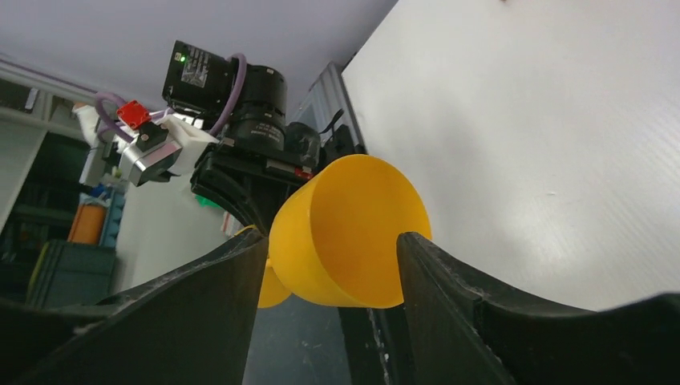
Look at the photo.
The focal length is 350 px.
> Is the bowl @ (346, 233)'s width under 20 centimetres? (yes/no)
Yes
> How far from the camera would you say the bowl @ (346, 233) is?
18.5 centimetres
